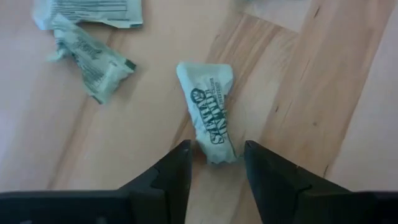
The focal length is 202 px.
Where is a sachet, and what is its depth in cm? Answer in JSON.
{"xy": [208, 112], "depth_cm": 10.2}
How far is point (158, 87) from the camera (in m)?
0.11
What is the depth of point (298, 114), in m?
0.11
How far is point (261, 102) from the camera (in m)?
0.11
